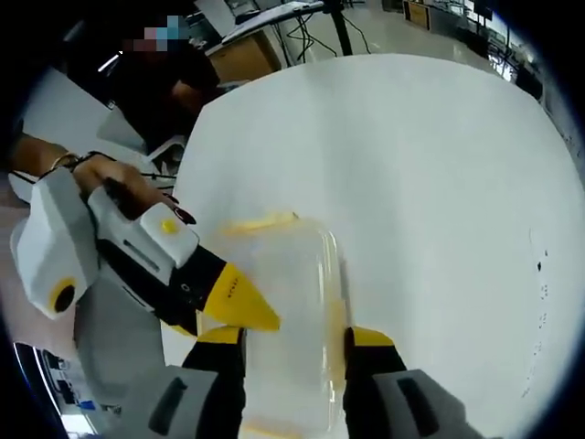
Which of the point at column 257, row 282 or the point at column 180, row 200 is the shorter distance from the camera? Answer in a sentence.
That's the point at column 257, row 282.

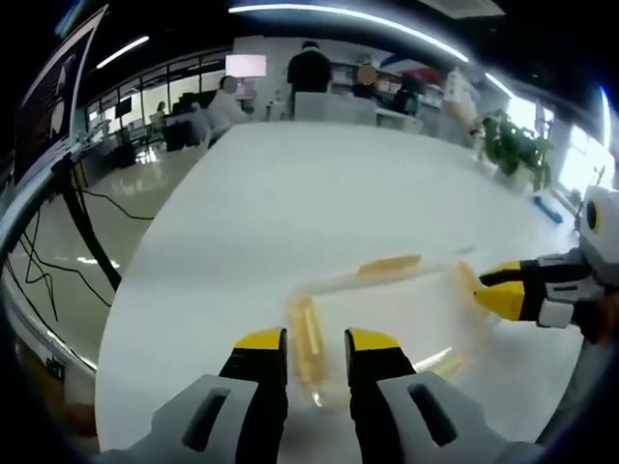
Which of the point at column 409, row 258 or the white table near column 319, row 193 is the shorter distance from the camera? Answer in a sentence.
That's the point at column 409, row 258.

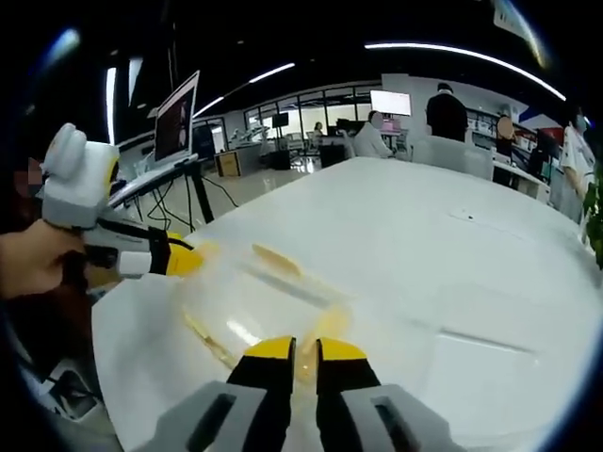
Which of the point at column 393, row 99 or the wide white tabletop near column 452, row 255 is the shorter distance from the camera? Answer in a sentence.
That's the wide white tabletop near column 452, row 255.

